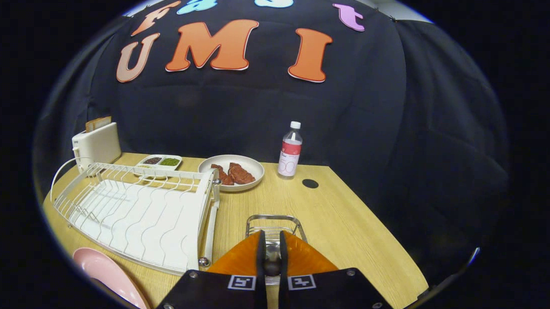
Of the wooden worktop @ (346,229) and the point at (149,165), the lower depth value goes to the wooden worktop @ (346,229).
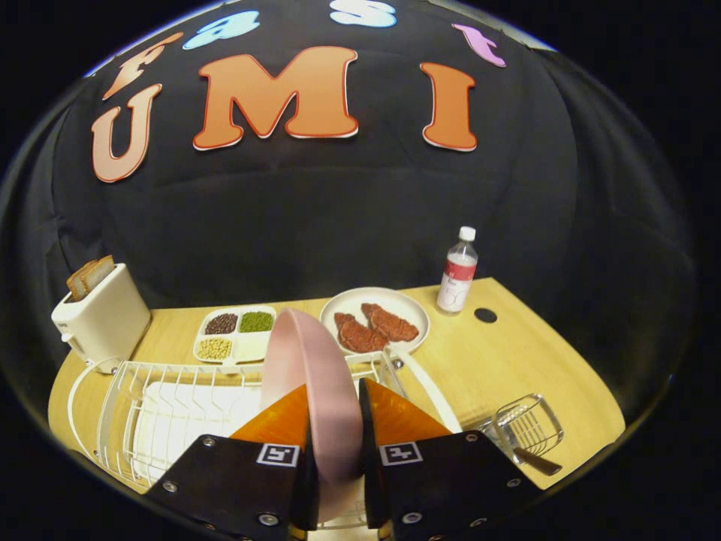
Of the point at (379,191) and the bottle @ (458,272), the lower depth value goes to the bottle @ (458,272).
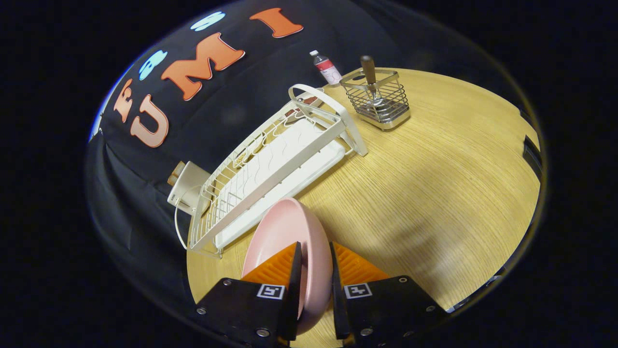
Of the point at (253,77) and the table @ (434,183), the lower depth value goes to the table @ (434,183).
